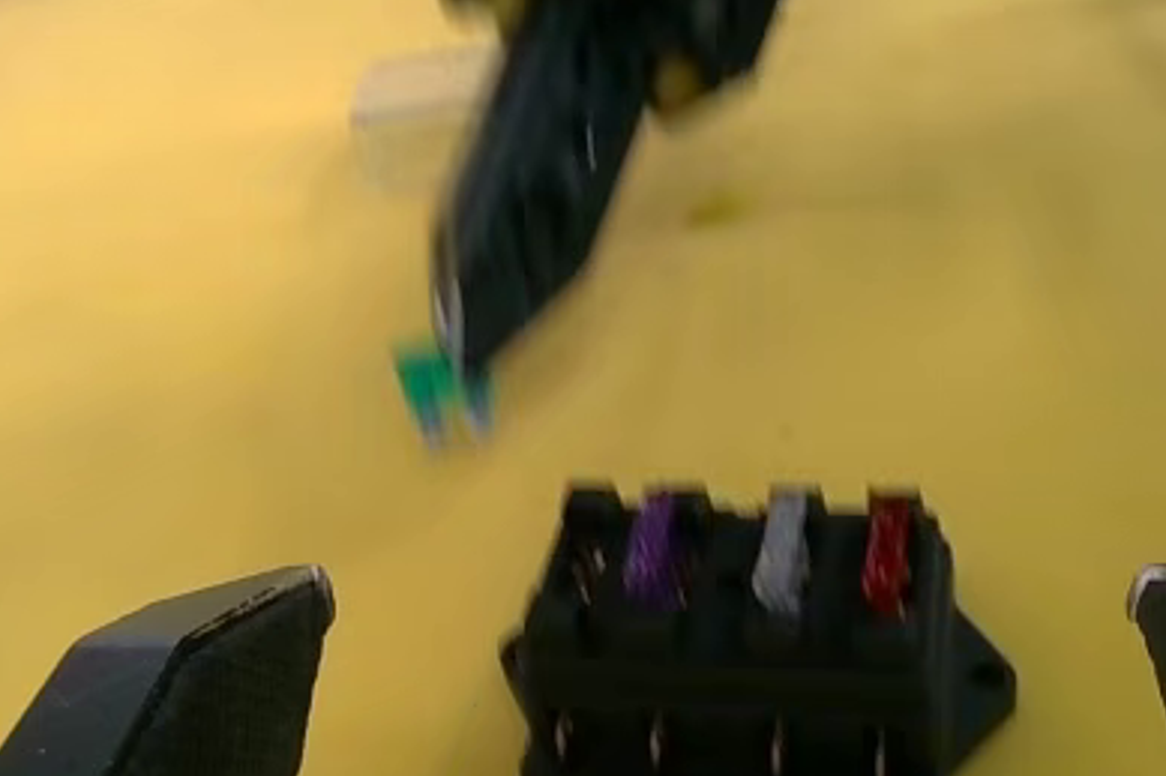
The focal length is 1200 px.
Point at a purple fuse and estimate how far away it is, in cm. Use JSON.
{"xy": [651, 576], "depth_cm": 17.0}
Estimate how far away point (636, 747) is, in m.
0.178
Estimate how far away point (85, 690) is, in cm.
7.1
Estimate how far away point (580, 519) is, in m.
0.187
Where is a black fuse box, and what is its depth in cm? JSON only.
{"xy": [831, 717], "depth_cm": 16.4}
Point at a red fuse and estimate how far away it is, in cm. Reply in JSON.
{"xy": [891, 513], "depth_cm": 16.9}
